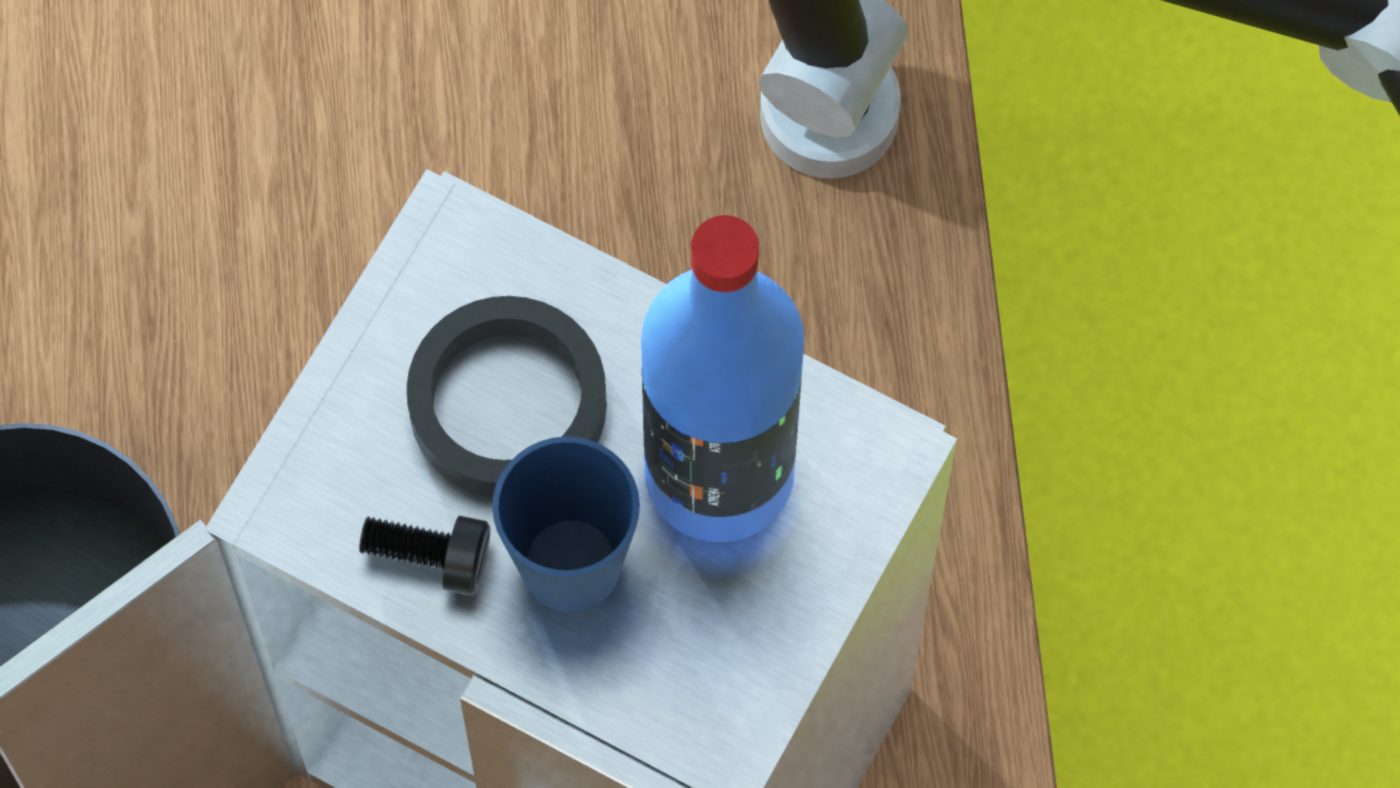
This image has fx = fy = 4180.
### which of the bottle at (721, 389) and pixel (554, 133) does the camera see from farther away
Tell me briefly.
Pixel (554, 133).

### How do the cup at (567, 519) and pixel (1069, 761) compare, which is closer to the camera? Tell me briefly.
Closer: the cup at (567, 519)

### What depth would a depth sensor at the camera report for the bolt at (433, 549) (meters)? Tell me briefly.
About 2.07 metres.

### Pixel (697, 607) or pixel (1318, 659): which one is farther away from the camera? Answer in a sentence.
Pixel (1318, 659) is more distant.

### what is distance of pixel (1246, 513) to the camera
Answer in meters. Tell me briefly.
Somewhere near 3.50 metres.

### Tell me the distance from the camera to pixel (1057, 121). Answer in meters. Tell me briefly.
Around 3.62 metres.

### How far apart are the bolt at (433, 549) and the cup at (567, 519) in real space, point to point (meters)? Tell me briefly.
Straight line: 0.07 metres.

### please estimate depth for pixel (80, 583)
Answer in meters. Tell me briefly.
About 2.57 metres.

